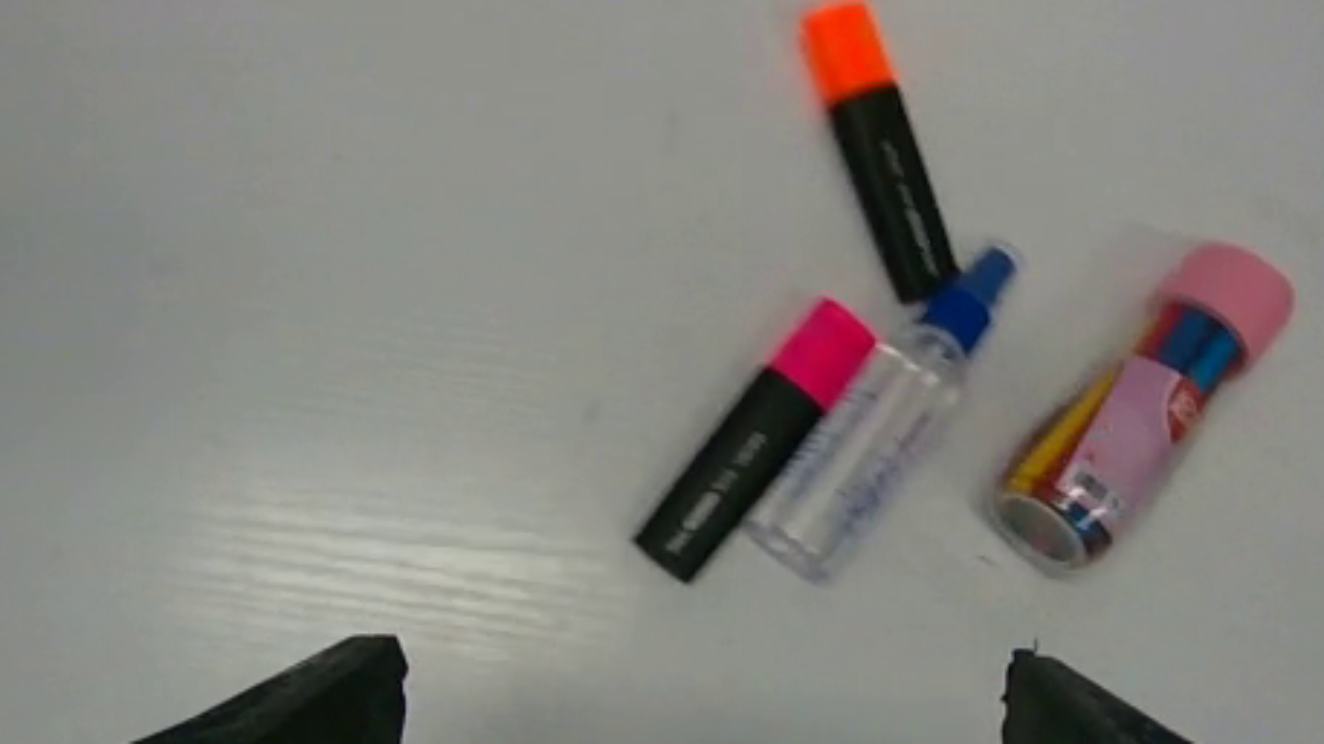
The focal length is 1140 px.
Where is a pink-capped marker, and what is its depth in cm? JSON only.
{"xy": [830, 345], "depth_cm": 36.9}
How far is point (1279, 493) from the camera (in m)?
0.415
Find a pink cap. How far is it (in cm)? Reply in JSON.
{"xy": [1221, 279], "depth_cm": 39.4}
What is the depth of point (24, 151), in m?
0.343
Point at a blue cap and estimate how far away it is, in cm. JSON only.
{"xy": [963, 302], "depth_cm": 37.3}
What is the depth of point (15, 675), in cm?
32.9
